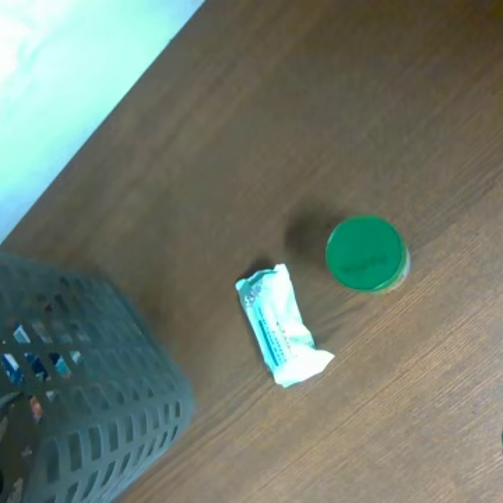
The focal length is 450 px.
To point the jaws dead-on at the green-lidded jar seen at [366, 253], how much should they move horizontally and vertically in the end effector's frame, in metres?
0.078 metres right; 0.093 metres down
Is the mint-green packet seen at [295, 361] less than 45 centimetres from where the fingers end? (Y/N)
Y
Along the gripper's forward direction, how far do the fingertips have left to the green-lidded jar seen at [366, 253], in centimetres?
Roughly 28.2 centimetres
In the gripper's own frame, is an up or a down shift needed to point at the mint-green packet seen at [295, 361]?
Down
